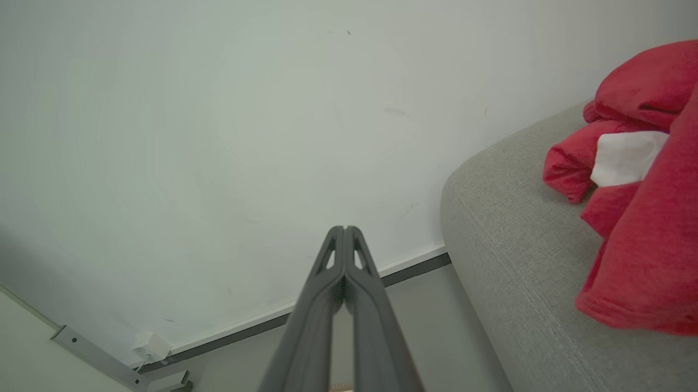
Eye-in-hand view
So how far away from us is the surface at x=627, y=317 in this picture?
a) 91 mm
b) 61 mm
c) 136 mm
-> c
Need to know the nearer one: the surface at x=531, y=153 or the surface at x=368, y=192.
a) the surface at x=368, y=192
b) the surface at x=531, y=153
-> b
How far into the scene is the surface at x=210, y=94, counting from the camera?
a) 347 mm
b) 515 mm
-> b
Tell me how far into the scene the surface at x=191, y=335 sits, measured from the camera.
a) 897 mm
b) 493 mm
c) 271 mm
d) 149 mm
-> a
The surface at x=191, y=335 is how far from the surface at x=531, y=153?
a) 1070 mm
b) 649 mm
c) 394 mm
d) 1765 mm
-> a
